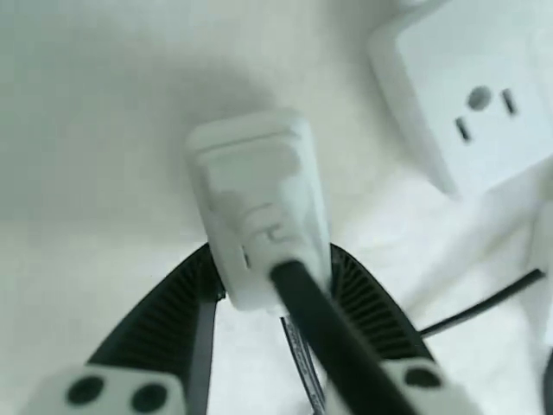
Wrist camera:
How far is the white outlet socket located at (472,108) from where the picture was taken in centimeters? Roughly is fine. Maybe 10 centimeters.
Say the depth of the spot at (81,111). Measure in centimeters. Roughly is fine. It's 11 centimeters away.
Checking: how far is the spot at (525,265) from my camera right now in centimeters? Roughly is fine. Maybe 14 centimeters.
